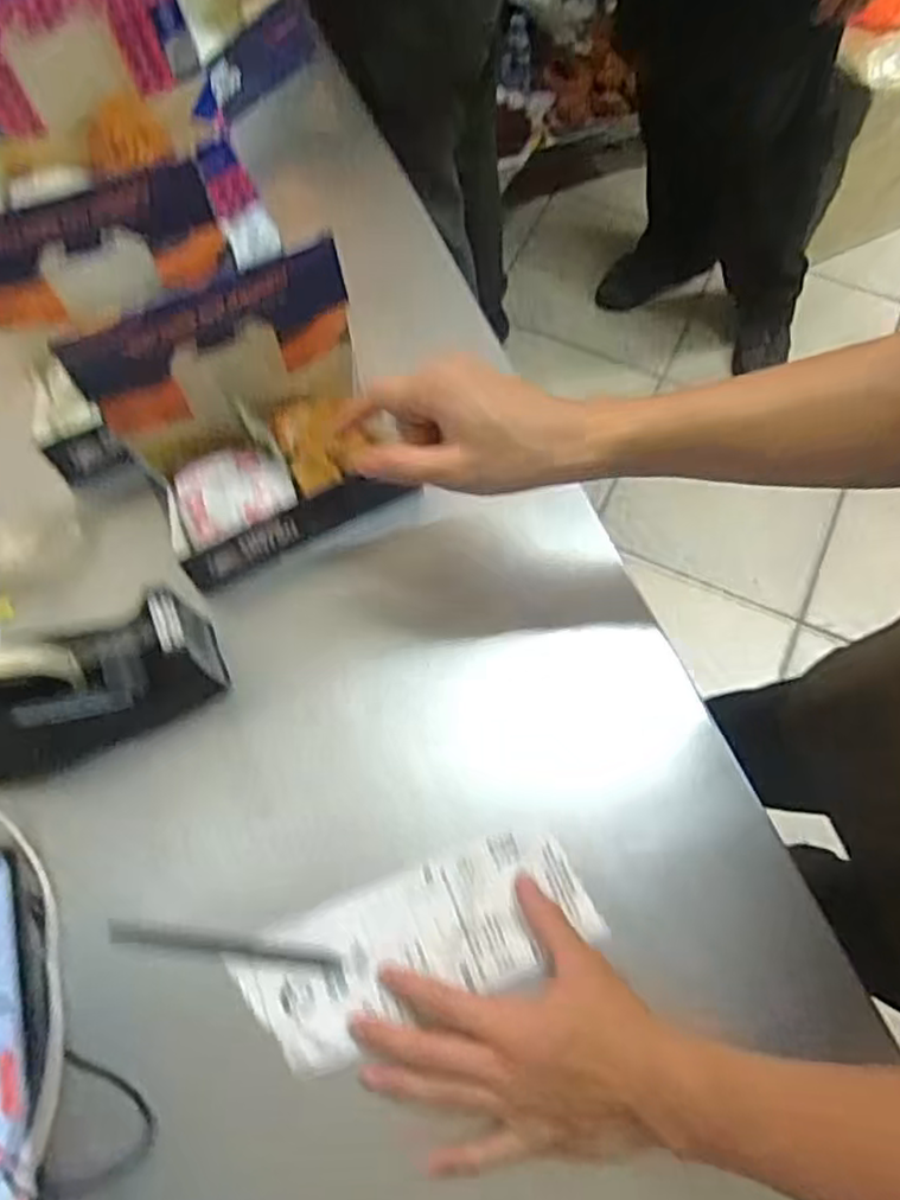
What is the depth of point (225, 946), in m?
0.48
